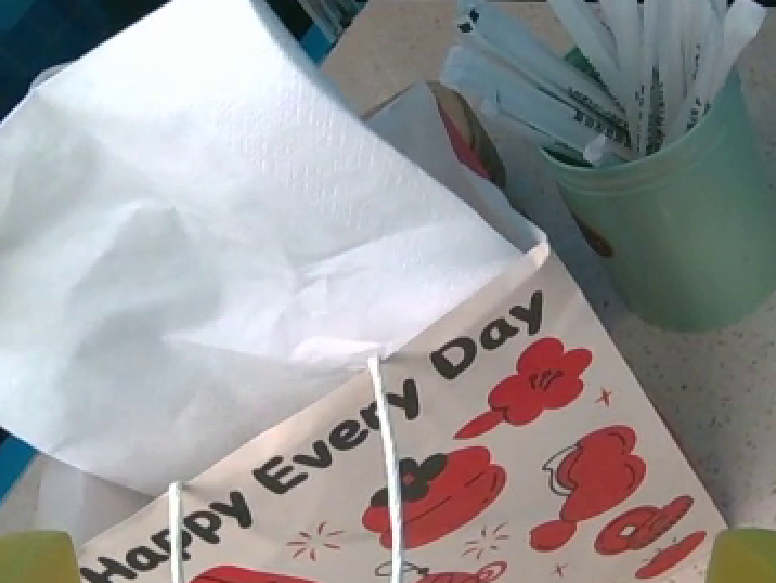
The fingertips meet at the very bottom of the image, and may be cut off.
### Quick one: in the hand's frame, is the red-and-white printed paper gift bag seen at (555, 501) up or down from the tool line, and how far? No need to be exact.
The gripper's vertical error to the red-and-white printed paper gift bag seen at (555, 501), expressed in its own frame, is 17 centimetres down.

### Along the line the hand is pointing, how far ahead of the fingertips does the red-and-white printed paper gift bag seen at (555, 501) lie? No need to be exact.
It's 20 centimetres.

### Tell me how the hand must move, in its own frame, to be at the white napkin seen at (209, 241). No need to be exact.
In the end effector's own frame, reaching the white napkin seen at (209, 241) takes a move of 5 centimetres left, 4 centimetres down and 16 centimetres forward.

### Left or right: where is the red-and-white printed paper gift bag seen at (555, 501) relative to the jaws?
The red-and-white printed paper gift bag seen at (555, 501)? right.

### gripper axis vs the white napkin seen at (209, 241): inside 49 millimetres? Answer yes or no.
no

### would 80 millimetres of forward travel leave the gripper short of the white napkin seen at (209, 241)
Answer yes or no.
yes

